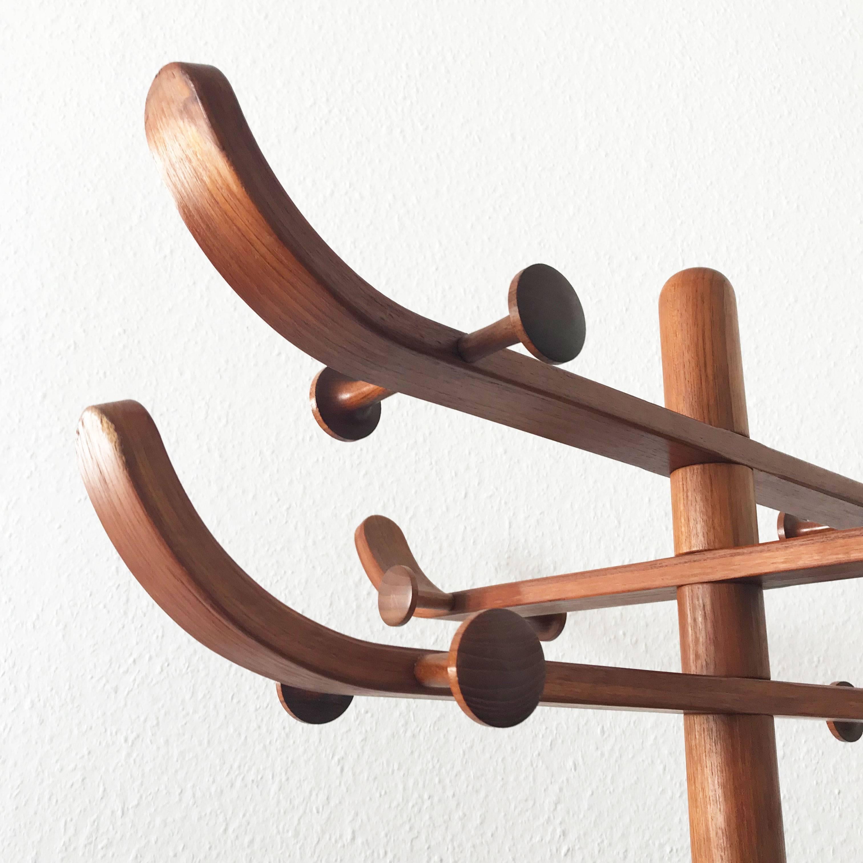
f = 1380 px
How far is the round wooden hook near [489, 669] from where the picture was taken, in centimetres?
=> 55.0
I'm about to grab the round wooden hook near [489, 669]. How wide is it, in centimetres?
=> 4.7
